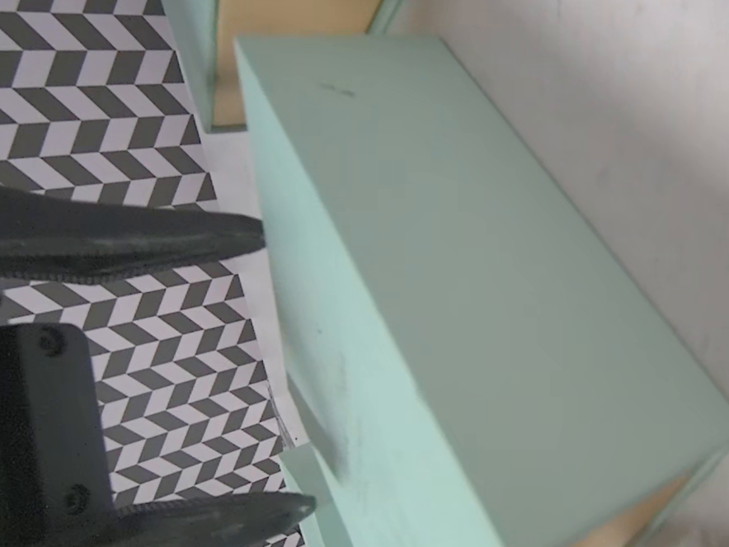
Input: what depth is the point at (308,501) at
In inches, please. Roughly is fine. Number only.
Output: 6
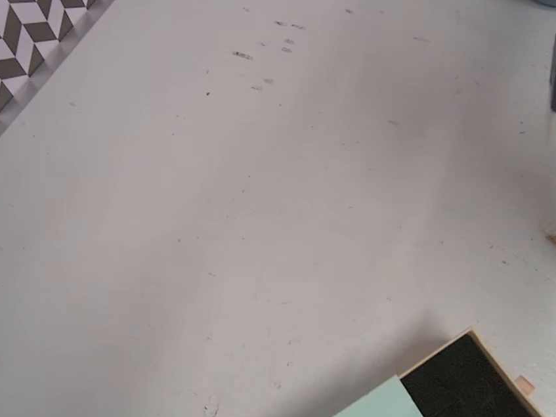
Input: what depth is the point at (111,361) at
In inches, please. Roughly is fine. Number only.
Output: 12
